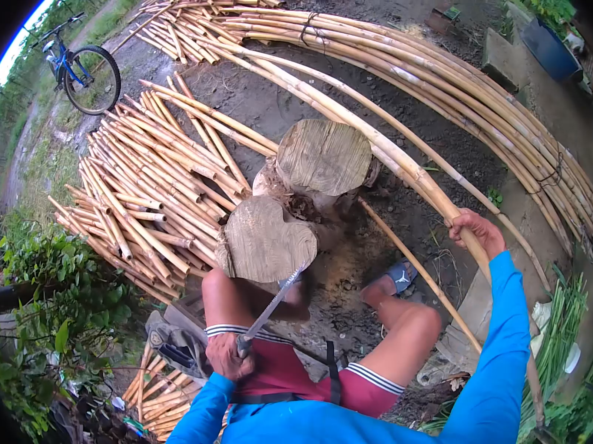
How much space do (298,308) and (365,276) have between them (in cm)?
33.6

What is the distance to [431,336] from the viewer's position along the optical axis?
41.0cm

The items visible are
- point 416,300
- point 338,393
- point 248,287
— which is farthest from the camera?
point 416,300

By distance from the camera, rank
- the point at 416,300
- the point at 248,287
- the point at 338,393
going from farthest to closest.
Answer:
the point at 416,300 > the point at 248,287 > the point at 338,393

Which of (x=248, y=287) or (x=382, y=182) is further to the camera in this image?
(x=382, y=182)

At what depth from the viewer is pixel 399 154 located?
48.0 centimetres

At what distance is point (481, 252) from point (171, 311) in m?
0.793

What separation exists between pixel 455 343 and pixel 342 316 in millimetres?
537

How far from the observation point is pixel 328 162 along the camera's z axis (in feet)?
1.714

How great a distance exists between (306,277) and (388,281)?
0.347m

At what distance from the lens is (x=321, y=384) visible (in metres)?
0.466

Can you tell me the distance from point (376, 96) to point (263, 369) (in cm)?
119.1

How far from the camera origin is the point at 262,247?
20.84 inches

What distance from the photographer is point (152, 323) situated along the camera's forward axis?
0.540m

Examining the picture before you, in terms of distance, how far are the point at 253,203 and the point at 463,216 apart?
18.32 inches

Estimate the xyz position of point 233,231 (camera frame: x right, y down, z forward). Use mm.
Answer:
(-151, 23, 529)

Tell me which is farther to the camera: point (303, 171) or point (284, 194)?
point (284, 194)

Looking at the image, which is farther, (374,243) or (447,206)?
(374,243)

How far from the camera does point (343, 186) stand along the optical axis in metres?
0.519

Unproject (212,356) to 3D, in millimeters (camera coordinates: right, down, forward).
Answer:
(-186, 286, 404)

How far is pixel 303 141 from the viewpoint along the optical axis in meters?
0.517

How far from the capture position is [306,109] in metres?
0.993

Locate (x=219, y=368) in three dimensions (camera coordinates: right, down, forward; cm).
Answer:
(-17.1, 31.2, 39.4)
